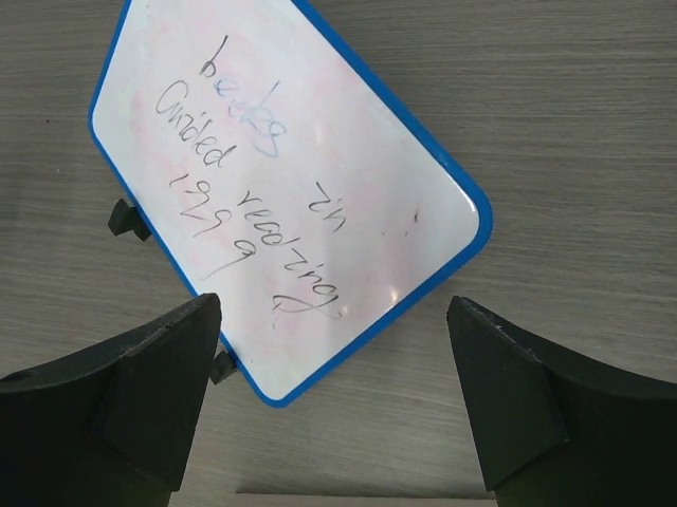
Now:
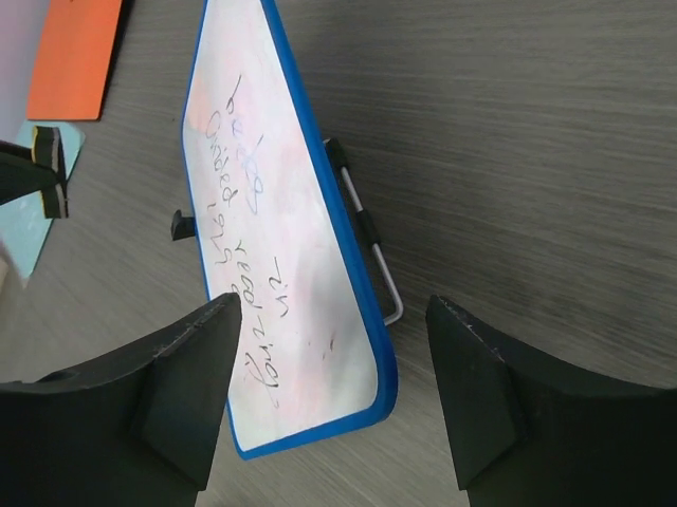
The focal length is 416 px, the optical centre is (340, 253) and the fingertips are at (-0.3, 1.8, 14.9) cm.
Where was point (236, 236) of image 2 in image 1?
[238, 190]
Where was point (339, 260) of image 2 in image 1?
[415, 147]
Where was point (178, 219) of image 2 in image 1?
[123, 210]
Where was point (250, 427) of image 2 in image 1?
[288, 367]
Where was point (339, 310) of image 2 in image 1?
[421, 185]
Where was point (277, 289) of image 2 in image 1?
[325, 209]
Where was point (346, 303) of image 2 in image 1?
[430, 176]
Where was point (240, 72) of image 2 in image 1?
[226, 32]
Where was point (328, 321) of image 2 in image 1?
[408, 201]
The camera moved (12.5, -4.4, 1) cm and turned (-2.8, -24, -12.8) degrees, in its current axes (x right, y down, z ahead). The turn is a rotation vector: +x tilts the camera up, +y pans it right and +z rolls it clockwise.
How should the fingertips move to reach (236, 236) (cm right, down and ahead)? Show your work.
In image 1: (238, 190)
Lens distortion: small
With the camera's turn undone = (238, 190) rotated by (2.8, 24, 12.8) degrees = (432, 168)
Disparity in x = 432 − 236 = 196 px
Pixels from centre = 432 − 340 = 92 px
Depth = (focal length × move right − pixels from centre × move ahead) / disparity = (416 × 12.5 − 92 × 1) / 196 = (5200 − 92) / 196 = 5108 / 196 = 26.1 cm
Right of the camera = (x − centre x) × depth / focal length = (236 − 340) × 26.1 / 416 = -6.5 cm
Down from the camera = (y − centre y) × depth / focal length = (236 − 253) × 26.1 / 416 = -1.1 cm
Offset = (right, down, depth) − fingertips = (-6.5, -1.1, 26.1) − (-0.3, 1.8, 14.9) = (-6.2, -2.9, 11.2) cm
Would closing now pinch that exact spot? no
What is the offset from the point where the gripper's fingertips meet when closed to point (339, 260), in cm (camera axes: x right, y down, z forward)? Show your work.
In image 1: (415, 147)
Lens distortion: small
With the camera's turn undone = (415, 147) rotated by (2.8, 24, 12.8) degrees = (656, 147)
Disparity in x = 656 − 339 = 317 px
Pixels from centre = 656 − 340 = 316 px
Depth = (focal length × move right − pixels from centre × move ahead) / disparity = (416 × 12.5 − 316 × 1) / 317 = (5200 − 316) / 317 = 4884 / 317 = 15.4 cm
Right of the camera = (x − centre x) × depth / focal length = (339 − 340) × 15.4 / 416 = 0.0 cm
Down from the camera = (y − centre y) × depth / focal length = (260 − 253) × 15.4 / 416 = 0.3 cm
Offset = (right, down, depth) − fingertips = (0.0, 0.3, 15.4) − (-0.3, 1.8, 14.9) = (0.3, -1.5, 0.5) cm
Would closing now pinch that exact spot? maybe
